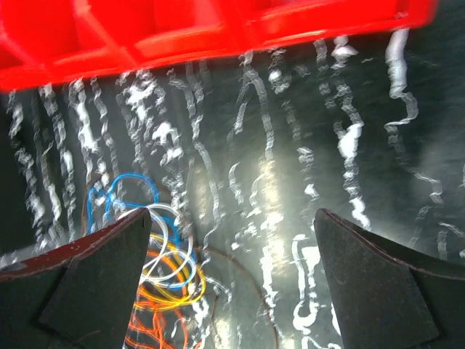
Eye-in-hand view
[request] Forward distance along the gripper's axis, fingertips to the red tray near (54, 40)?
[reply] 23.9 centimeters.
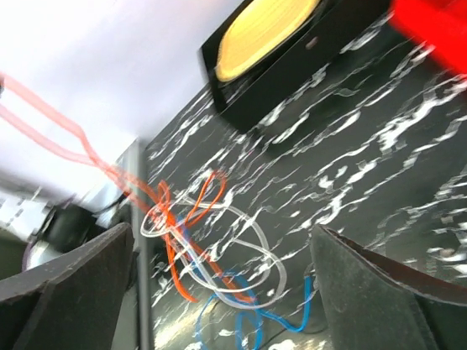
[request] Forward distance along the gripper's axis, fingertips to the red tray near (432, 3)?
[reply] 28.7 centimeters.
